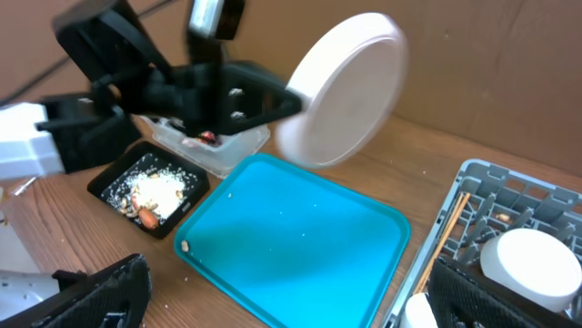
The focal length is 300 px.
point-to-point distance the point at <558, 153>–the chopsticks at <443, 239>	339 millimeters
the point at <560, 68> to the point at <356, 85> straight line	452 millimeters
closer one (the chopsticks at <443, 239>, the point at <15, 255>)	The chopsticks at <443, 239>
